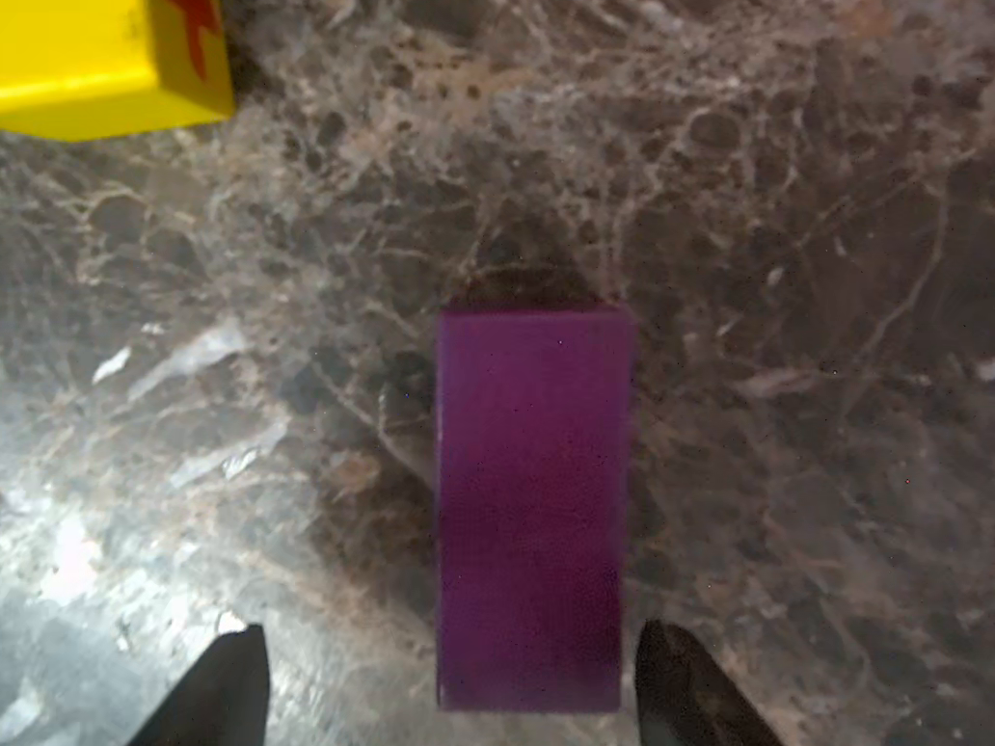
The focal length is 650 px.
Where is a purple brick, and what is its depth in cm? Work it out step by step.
Position in the image: (529, 368)
Opposite edges: (535, 312), (535, 710)
Span in pixels = 710 - 312 = 398 px
Physical span ~ 5.8 cm
Depth = focal length * physical span / span in pixels = 650 * 5.8 / 398 = 9.5 cm
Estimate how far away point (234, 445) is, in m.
0.114
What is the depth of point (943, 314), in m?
0.108
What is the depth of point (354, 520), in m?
0.115
